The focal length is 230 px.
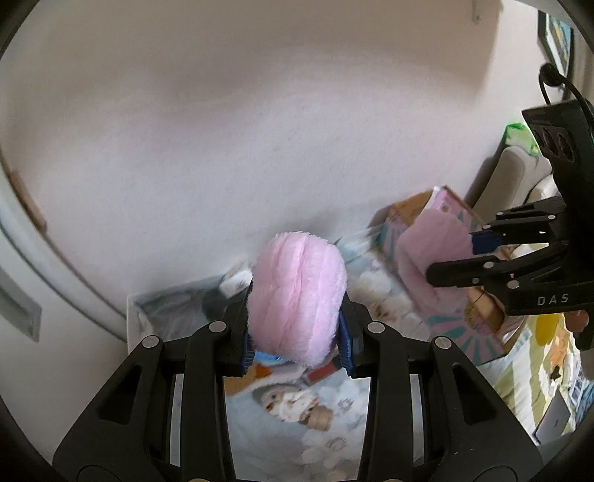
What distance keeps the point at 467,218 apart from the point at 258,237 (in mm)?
418

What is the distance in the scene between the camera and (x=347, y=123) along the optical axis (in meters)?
0.244

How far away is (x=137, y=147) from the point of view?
17.3cm

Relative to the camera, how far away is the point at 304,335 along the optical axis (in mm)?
81

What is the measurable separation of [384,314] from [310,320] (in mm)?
305

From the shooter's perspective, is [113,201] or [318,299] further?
[113,201]

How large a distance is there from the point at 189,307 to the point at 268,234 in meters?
0.187

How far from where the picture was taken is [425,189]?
410 millimetres

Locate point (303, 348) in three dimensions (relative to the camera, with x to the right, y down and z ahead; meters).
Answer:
(0.003, 0.042, 0.080)

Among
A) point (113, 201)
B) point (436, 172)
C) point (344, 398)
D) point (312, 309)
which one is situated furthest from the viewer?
point (436, 172)

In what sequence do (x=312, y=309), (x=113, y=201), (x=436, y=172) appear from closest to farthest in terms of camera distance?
(x=312, y=309) → (x=113, y=201) → (x=436, y=172)

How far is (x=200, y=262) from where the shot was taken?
0.312m

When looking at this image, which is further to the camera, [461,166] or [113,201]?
[461,166]

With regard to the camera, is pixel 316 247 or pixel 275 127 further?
pixel 275 127

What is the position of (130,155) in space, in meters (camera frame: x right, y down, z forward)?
(-0.164, -0.081, 0.175)

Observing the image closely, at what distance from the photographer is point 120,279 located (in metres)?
0.276

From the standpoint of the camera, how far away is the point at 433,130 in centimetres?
30.1

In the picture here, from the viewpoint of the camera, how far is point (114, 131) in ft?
0.490

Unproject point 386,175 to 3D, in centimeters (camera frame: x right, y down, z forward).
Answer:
(14.6, -9.9, 33.4)

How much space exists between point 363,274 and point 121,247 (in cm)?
39.0

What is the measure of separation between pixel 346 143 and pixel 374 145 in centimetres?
4.8

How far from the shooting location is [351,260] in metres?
0.406

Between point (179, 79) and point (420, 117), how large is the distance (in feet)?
1.056
